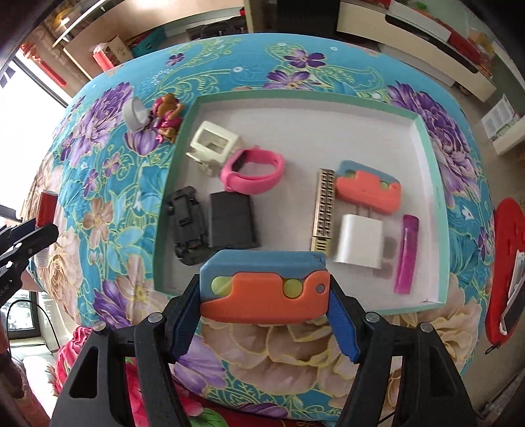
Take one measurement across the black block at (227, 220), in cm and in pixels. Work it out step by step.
Actual span ≈ 3.9 cm
Endpoints: (209, 222), (254, 219)
Span in the image = √((254 − 209)² + (222 − 219)²) = 45 px
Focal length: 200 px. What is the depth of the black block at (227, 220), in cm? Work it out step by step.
Depth = focal length × actual span ÷ span in the image = 200 × 3.9 ÷ 45 = 17.3 cm
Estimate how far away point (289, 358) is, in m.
0.17
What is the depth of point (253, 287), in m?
0.10
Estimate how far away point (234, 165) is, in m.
0.17
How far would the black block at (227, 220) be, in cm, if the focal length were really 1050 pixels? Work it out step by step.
Depth = focal length × actual span ÷ span in the image = 1050 × 3.9 ÷ 45 = 91.0 cm
